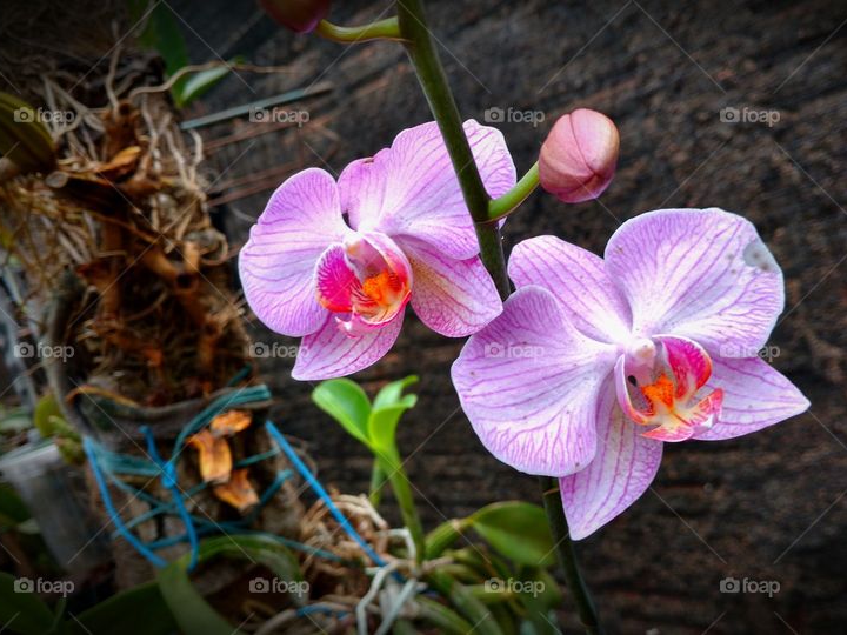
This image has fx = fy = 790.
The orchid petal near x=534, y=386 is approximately 4.7 cm in width.
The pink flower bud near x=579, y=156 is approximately 1.7 cm in width.
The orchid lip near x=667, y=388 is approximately 2.5 cm in width.
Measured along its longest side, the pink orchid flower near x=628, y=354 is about 8.9 cm.
